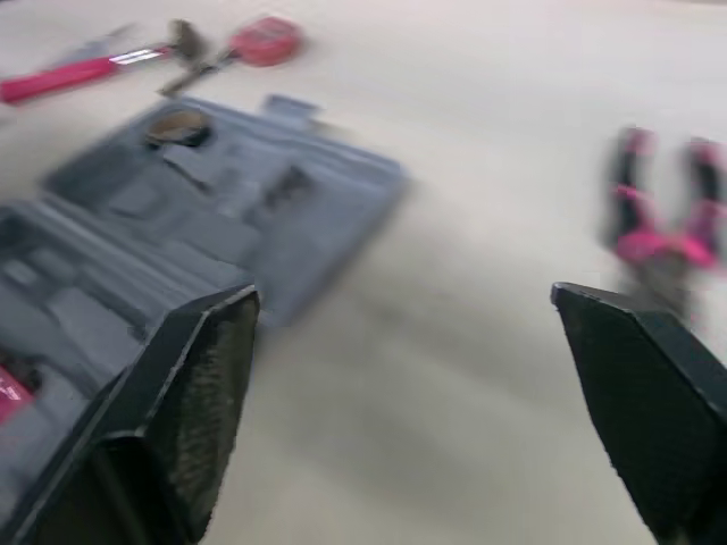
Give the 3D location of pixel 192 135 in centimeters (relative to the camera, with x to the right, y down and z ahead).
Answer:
(-11.7, -9.2, 30.0)

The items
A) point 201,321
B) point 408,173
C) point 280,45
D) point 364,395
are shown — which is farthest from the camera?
point 280,45

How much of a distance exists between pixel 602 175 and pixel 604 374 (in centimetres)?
20.2

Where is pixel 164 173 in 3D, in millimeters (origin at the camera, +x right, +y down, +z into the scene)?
(-129, -62, 283)

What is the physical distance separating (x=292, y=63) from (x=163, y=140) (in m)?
0.150

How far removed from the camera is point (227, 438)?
75mm

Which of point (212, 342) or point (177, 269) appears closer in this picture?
point (212, 342)

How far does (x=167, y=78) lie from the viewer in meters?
0.397

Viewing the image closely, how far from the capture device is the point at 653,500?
67 mm

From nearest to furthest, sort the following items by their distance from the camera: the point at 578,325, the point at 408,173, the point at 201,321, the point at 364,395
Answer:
the point at 201,321, the point at 578,325, the point at 364,395, the point at 408,173

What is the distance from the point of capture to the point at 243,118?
0.310 m

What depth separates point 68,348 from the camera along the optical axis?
19.8 centimetres

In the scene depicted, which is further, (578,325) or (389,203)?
(389,203)

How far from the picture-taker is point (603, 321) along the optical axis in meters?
0.081

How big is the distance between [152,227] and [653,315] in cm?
24.1

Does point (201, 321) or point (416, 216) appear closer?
point (201, 321)

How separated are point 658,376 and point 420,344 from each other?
128 millimetres

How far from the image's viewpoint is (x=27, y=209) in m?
0.261

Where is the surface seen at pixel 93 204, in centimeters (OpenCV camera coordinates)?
(-16.3, -4.0, 26.5)

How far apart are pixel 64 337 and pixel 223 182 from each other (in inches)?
4.71

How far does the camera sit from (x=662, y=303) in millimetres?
188

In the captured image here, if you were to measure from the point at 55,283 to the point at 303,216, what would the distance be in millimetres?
132

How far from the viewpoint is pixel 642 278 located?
19.9 centimetres
